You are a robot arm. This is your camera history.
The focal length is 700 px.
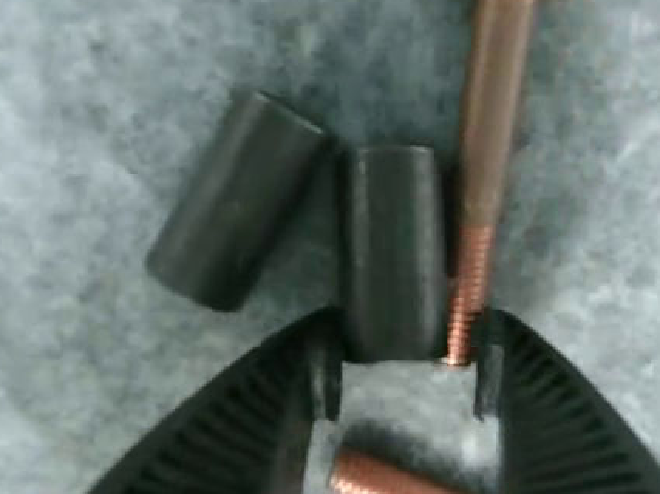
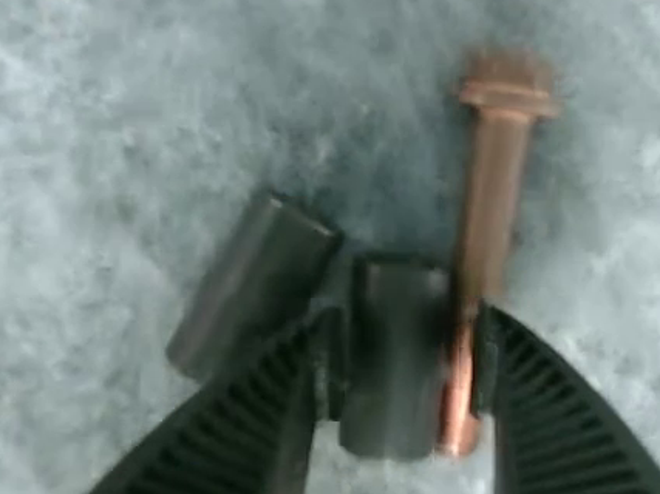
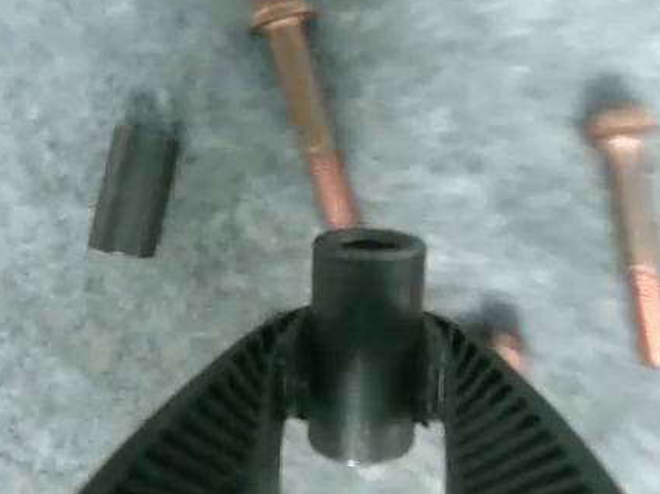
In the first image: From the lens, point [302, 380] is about 10.9 cm away.
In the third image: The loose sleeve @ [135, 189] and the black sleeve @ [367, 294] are 10.1 cm apart.
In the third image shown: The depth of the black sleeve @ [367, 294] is 11.5 cm.
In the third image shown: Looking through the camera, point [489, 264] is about 19.6 cm away.
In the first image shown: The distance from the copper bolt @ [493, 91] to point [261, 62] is 4.0 cm.
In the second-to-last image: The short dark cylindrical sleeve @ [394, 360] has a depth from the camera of 11.7 cm.
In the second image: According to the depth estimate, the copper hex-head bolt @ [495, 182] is 12.3 cm from the camera.
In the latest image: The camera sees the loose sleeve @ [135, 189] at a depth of 19.4 cm.
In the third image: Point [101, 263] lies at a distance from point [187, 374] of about 4.0 cm.
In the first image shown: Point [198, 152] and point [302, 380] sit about 4.4 cm from each other.
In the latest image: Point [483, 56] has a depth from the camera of 19.3 cm.
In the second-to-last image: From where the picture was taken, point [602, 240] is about 13.2 cm away.
